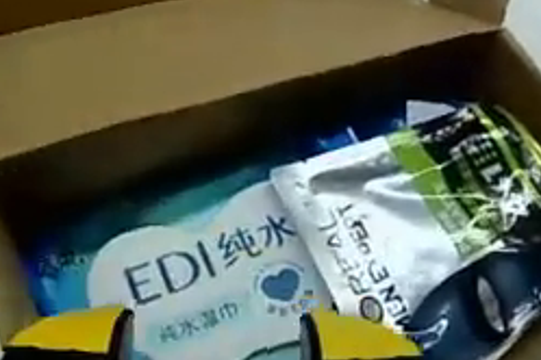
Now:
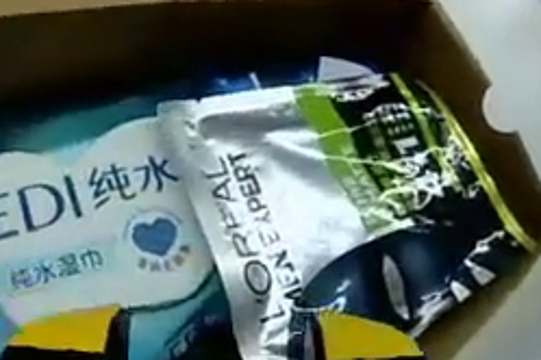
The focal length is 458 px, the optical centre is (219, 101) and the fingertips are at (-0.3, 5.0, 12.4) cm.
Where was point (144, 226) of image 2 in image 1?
[271, 277]
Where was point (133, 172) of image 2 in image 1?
[256, 232]
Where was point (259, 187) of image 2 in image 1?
[367, 232]
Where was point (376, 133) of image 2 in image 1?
[464, 166]
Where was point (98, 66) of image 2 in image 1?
[213, 141]
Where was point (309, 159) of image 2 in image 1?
[407, 201]
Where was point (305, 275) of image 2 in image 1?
[412, 303]
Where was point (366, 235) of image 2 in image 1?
[461, 261]
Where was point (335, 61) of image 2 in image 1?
[421, 104]
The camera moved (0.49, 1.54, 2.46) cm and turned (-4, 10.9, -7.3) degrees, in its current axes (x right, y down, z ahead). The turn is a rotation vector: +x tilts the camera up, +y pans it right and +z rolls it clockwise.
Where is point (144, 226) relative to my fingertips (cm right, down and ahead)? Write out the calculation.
Match in image 1: (271, 277)
Lens distortion: too large to triangulate
Estimated depth ≈ 15.6 cm
Right of the camera = (x − centre x) × depth ÷ focal length = (144 − 219) × 15.6 ÷ 458 = -2.6 cm
Down from the camera = (y − centre y) × depth ÷ focal length = (226 − 101) × 15.6 ÷ 458 = 4.3 cm
Offset = (right, down, depth) − fingertips = (-2.6, 4.3, 15.6) − (-0.3, 5.0, 12.4) = (-2.3, -0.7, 3.2) cm
Between the fingers? no
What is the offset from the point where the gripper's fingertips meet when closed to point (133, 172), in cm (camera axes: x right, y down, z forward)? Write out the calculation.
Match in image 1: (256, 232)
Lens distortion: too large to triangulate
Estimated depth ≈ 16.7 cm
Right of the camera = (x − centre x) × depth ÷ focal length = (133 − 219) × 16.7 ÷ 458 = -3.1 cm
Down from the camera = (y − centre y) × depth ÷ focal length = (172 − 101) × 16.7 ÷ 458 = 2.6 cm
Offset = (right, down, depth) − fingertips = (-3.1, 2.6, 16.7) − (-0.3, 5.0, 12.4) = (-2.8, -2.4, 4.3) cm
Between the fingers? no
